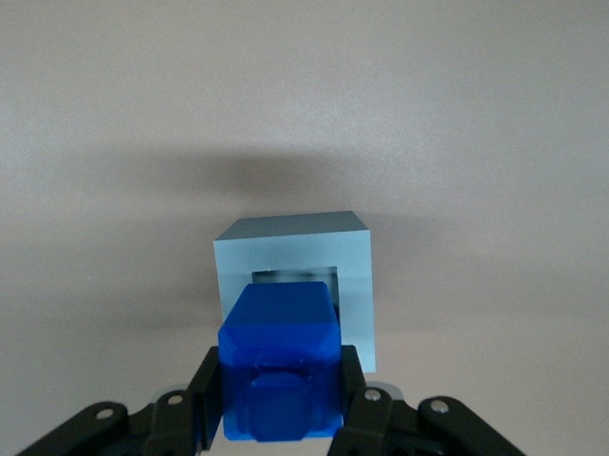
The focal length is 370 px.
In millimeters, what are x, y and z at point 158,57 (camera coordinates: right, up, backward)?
(-110, 126, -267)

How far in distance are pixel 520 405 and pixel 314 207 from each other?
0.830 feet

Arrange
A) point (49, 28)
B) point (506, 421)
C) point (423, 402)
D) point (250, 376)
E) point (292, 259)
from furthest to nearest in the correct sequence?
point (506, 421) → point (49, 28) → point (292, 259) → point (250, 376) → point (423, 402)

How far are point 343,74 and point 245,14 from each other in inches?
3.27

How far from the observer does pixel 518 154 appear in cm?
28.2

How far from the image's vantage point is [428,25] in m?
0.27

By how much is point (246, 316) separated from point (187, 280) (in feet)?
0.53

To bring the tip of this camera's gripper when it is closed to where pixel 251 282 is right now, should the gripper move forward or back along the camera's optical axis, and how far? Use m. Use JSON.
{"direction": "forward", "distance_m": 0.060}

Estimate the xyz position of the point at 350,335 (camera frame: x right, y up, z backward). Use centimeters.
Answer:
(2.5, -6.5, -22.0)

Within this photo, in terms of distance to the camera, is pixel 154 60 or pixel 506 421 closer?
pixel 154 60

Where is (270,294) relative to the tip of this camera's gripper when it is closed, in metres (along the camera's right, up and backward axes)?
(-0.009, 0.020, -0.029)

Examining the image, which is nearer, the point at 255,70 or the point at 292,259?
the point at 292,259

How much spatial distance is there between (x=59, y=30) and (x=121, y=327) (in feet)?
0.76

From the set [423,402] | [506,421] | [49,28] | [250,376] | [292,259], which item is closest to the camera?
[423,402]

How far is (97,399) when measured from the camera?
0.32 meters

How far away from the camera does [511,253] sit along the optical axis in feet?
0.97

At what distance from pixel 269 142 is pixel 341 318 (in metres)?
0.14

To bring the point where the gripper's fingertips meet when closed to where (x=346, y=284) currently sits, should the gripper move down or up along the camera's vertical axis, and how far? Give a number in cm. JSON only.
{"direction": "up", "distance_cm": 2.1}

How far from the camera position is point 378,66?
270 millimetres

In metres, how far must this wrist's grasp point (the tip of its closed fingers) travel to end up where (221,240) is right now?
0.08

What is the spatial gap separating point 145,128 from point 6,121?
4.10 inches

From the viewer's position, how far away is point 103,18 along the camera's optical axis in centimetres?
26.2

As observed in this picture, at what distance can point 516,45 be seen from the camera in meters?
0.27

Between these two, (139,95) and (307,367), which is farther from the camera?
(139,95)

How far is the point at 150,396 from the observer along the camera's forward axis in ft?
1.03

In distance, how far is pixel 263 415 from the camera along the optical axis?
0.422ft

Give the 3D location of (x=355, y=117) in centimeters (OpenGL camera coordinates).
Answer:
(3.5, 8.4, -27.6)
